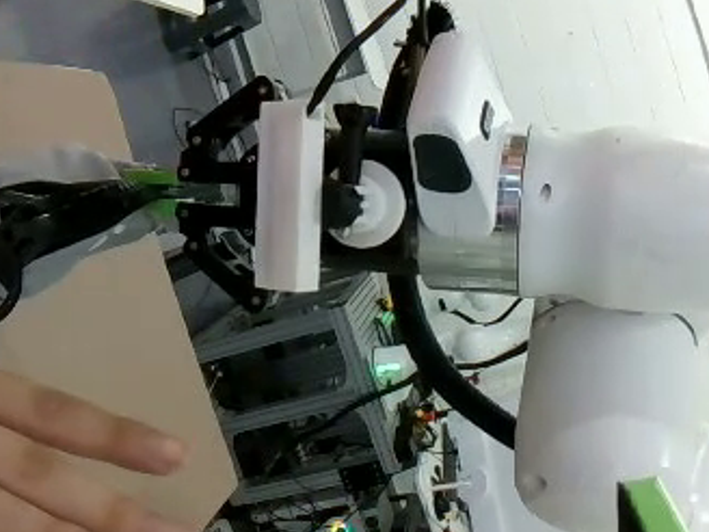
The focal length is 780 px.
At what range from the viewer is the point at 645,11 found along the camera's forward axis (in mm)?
3969

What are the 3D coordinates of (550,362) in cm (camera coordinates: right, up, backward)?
(10.3, -5.0, -40.3)

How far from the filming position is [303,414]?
239.2cm

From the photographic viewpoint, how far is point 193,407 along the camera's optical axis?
100.0 centimetres

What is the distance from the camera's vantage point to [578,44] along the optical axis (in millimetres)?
4090

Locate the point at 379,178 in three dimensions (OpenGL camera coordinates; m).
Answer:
(0.011, 0.038, -0.341)

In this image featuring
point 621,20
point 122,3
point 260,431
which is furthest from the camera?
point 621,20

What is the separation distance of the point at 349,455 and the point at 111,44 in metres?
1.859

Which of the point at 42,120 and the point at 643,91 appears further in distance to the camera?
the point at 643,91

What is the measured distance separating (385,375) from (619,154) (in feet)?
6.937

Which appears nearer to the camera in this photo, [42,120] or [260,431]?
[42,120]

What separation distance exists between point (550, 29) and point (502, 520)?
2753mm

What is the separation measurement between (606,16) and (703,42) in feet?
1.848

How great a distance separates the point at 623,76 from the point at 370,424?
2.620 meters

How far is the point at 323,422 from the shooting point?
8.696 feet

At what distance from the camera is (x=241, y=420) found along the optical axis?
2397 millimetres

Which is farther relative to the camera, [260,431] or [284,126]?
[260,431]

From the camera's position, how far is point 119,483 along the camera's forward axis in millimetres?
784

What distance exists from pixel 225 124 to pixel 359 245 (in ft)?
0.400

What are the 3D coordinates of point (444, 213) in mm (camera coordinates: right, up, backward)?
(40, 24, -348)

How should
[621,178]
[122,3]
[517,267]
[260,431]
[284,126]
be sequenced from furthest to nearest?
1. [122,3]
2. [260,431]
3. [517,267]
4. [621,178]
5. [284,126]

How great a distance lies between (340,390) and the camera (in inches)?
94.13

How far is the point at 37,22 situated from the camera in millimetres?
2455
